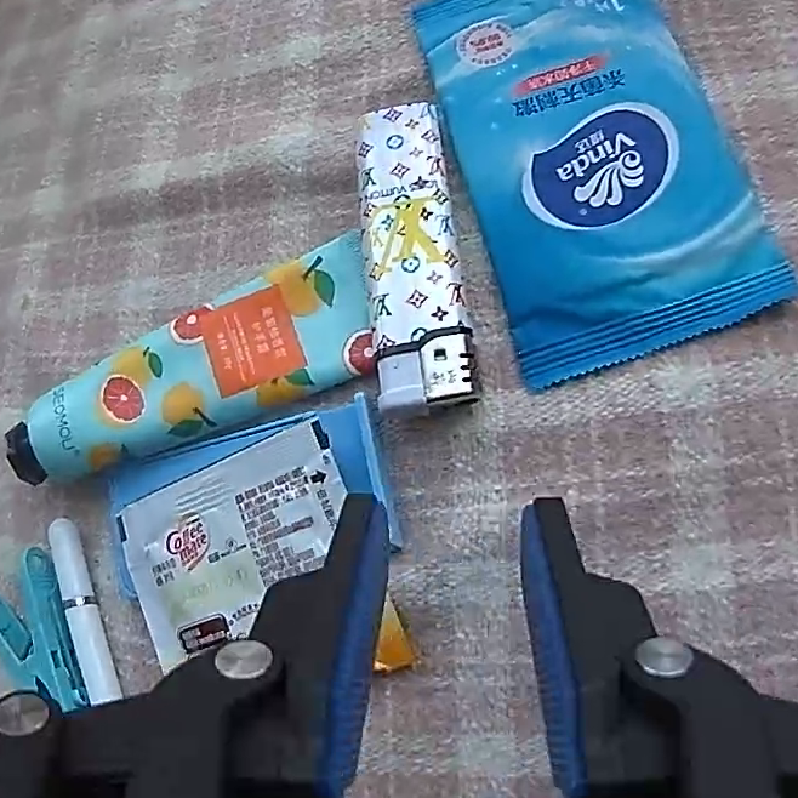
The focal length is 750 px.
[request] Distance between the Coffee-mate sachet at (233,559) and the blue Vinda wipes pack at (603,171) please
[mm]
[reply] 129 millimeters.
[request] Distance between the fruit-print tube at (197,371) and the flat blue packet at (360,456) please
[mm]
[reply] 48 millimeters.
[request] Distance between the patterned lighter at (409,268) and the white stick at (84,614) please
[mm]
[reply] 124 millimeters.
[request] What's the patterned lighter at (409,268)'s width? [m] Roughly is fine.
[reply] 0.02 meters.
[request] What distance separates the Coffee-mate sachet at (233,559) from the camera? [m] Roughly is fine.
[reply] 0.16 meters.
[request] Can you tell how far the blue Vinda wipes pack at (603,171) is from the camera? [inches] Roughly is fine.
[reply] 7 inches.
